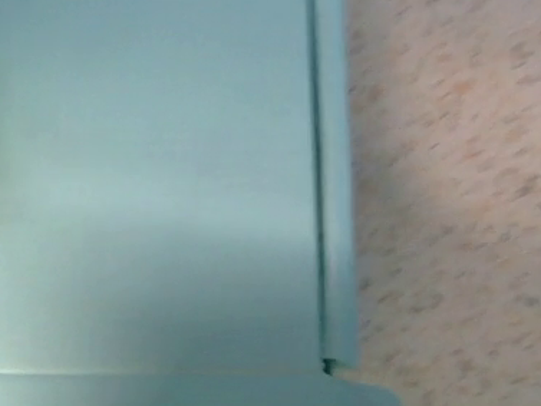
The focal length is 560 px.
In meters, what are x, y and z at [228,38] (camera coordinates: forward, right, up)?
(0.138, -0.010, 0.039)

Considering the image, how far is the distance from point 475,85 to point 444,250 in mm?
50

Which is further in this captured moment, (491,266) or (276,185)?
(491,266)

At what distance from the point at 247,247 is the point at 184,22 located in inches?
2.27

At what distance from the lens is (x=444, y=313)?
15.5 centimetres

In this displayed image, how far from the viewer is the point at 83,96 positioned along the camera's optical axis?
0.14m

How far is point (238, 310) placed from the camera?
12.5cm

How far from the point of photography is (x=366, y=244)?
16.1cm

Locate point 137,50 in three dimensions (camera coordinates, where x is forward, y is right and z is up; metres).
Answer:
(0.138, -0.033, 0.037)

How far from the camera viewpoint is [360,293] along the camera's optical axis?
158 mm

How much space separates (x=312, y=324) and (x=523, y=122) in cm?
9.1

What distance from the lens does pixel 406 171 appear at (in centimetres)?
16.7

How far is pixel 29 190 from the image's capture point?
5.18 inches

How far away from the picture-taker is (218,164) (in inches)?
5.19

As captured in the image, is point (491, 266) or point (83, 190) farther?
point (491, 266)

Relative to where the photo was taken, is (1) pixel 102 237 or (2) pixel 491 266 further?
(2) pixel 491 266

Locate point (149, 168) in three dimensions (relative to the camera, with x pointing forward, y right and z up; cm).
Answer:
(13.2, -2.9, 0.8)

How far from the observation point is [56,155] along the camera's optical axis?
0.437 ft

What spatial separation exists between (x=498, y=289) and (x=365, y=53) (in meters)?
0.08

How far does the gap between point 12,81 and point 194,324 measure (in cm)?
7.7

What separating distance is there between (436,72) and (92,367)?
128 millimetres
